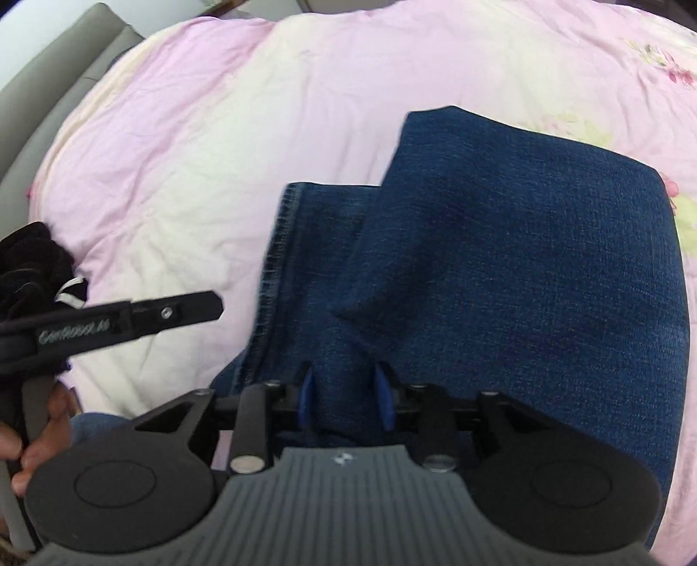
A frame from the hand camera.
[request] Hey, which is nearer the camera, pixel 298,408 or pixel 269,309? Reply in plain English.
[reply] It's pixel 298,408.
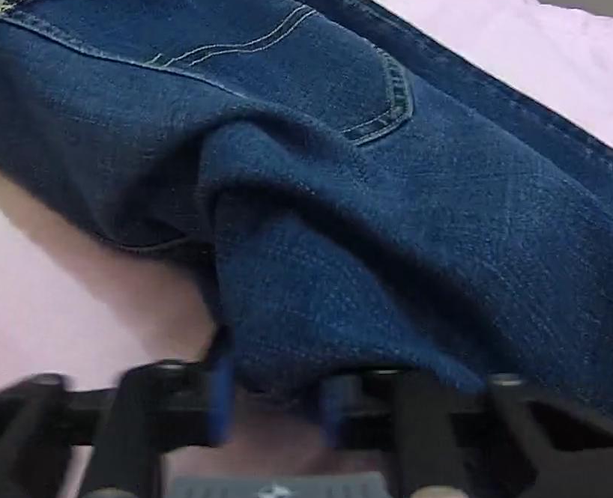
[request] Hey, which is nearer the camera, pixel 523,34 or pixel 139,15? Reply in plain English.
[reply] It's pixel 139,15.
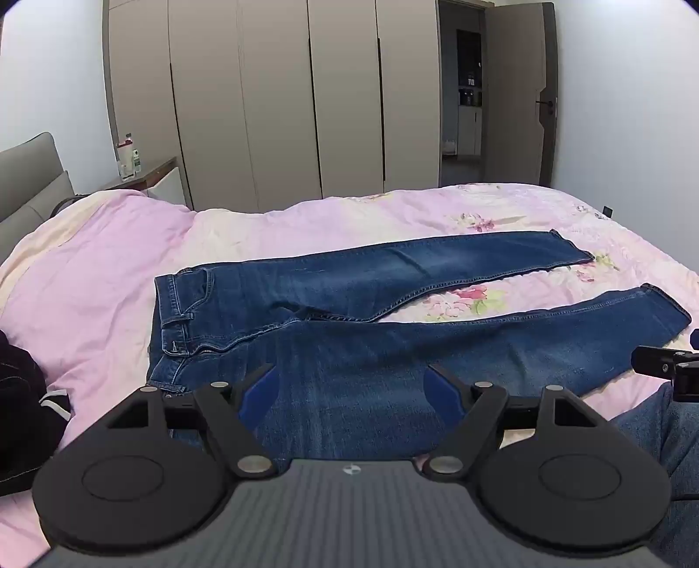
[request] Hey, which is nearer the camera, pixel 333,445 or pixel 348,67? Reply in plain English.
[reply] It's pixel 333,445.
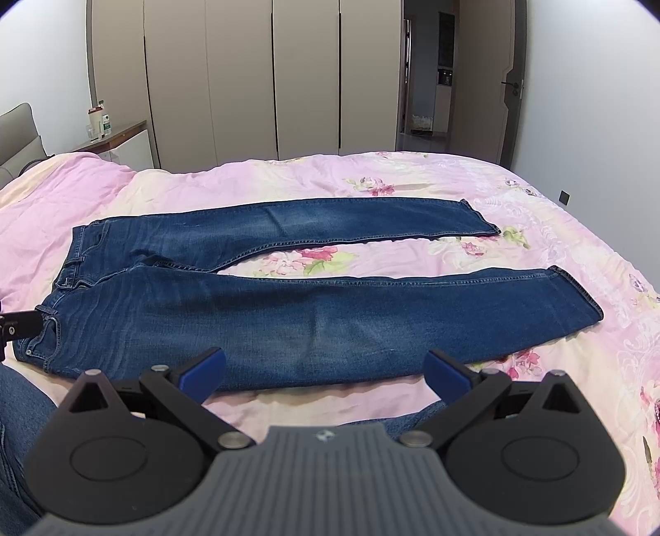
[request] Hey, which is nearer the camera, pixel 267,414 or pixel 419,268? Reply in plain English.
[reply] It's pixel 267,414.
